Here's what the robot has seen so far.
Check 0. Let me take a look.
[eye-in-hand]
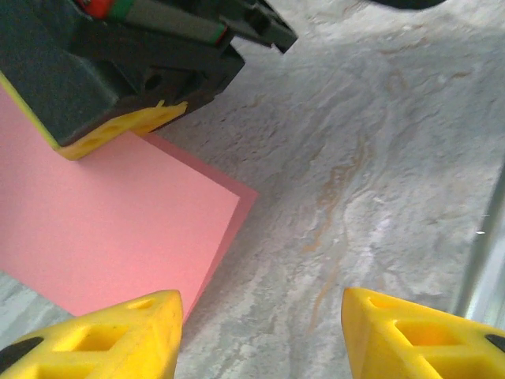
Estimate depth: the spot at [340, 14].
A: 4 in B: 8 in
B
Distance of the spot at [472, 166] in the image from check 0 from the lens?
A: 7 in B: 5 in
A
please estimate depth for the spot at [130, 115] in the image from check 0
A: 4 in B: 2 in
A
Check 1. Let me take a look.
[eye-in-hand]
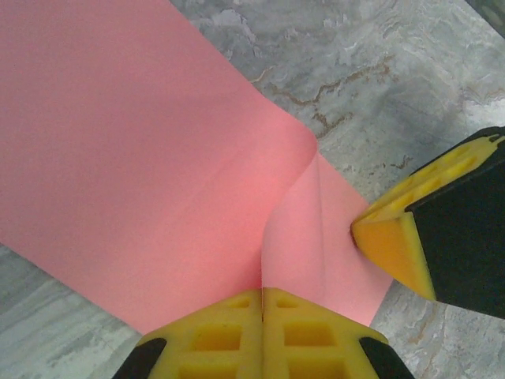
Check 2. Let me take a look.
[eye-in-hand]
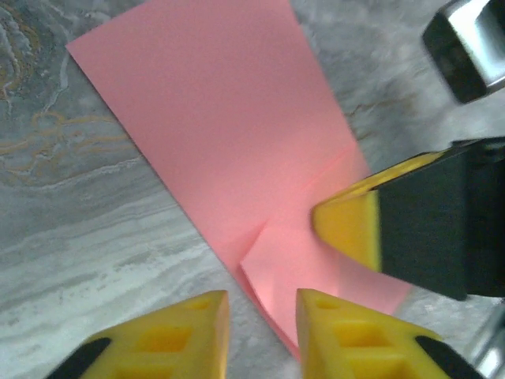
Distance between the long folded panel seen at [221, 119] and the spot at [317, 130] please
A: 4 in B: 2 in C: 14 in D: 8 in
B
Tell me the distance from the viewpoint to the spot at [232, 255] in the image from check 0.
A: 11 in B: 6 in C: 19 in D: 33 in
B
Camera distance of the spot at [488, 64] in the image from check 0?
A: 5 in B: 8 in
B
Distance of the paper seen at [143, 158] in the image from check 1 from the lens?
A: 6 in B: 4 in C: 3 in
B
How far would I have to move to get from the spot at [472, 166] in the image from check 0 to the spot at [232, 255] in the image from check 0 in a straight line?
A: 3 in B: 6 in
B
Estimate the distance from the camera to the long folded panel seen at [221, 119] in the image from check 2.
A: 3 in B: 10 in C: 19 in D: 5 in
D
